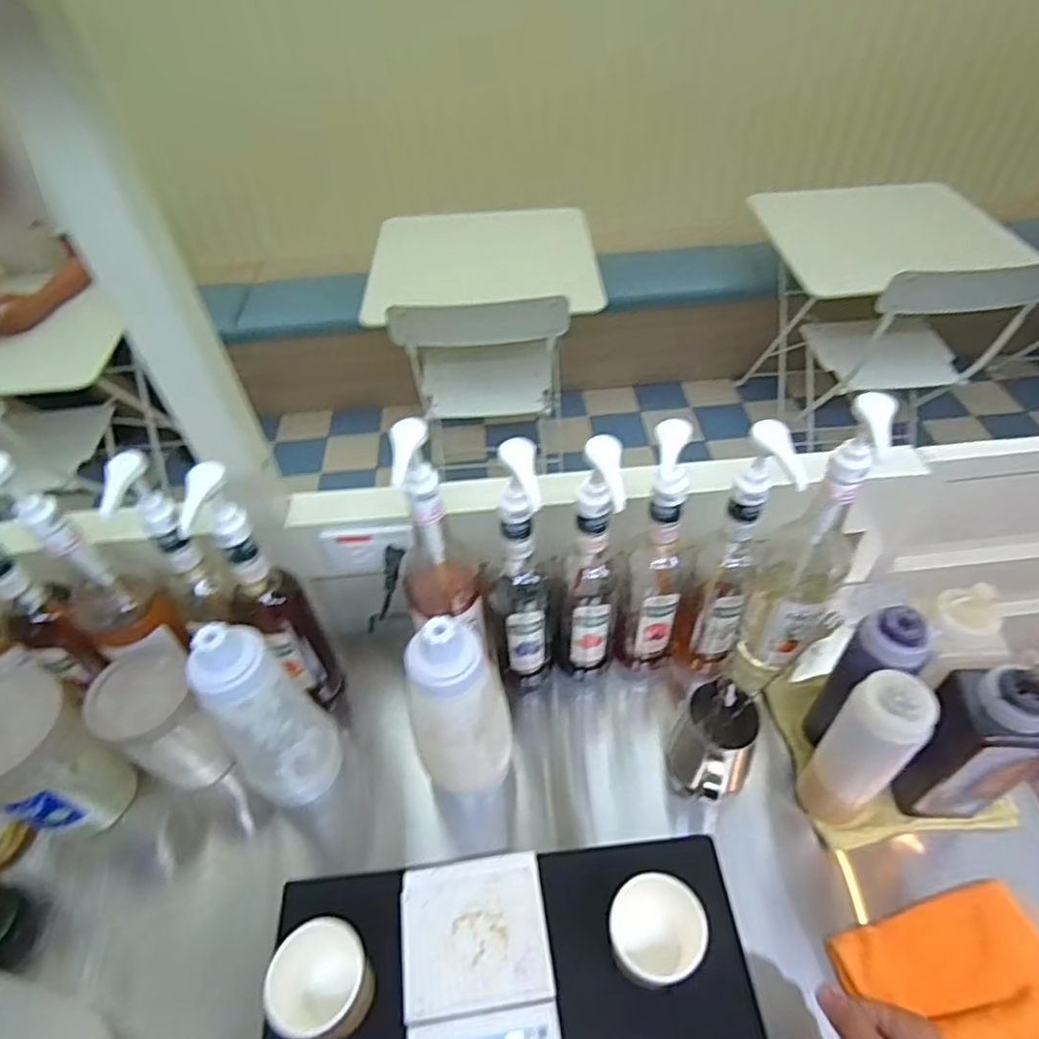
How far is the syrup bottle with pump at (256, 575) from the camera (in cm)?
69.5
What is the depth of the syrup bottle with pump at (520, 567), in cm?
70.5
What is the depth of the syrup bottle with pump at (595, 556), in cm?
69.5
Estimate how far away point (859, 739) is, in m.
0.593
